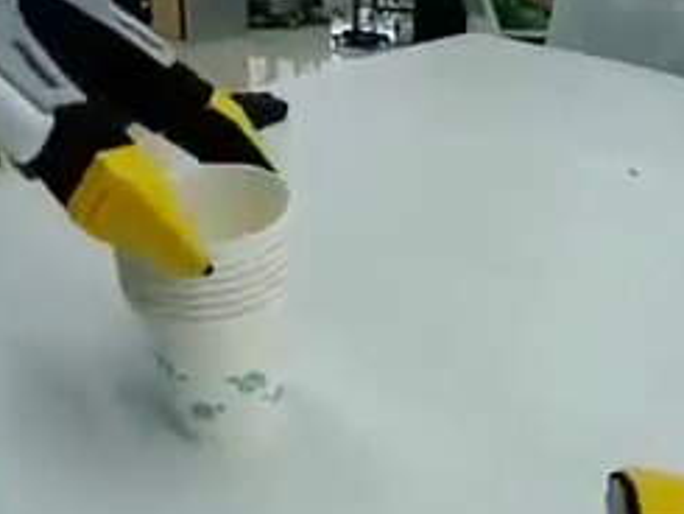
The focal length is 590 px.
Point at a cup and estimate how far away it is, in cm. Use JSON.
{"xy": [216, 328], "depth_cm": 20.6}
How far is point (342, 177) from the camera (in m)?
0.530
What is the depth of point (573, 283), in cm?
35.9
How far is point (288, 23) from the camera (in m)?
5.280
